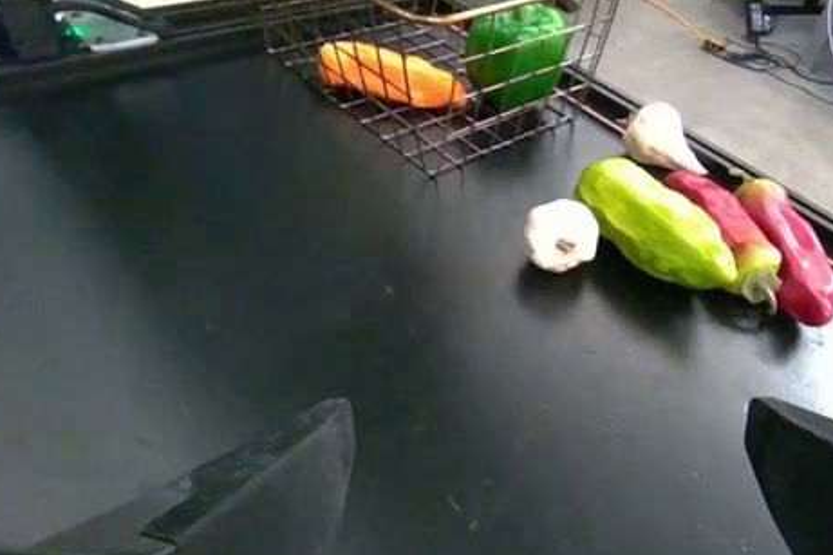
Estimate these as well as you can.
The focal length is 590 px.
Question: If I'm looking through this camera, how far away is the green pepper @ <528, 33> (centimetres)? Leave out the unit.
Answer: 44.6

Question: Along the approach direction, how far must the gripper still advance to reach the green vegetable @ <662, 230> (centimetres)? Leave out the unit.
Answer: 25.6

Question: Using the camera on the wrist, should the hand be nudged up or down to point right at the green pepper @ <528, 33>?
Answer: up

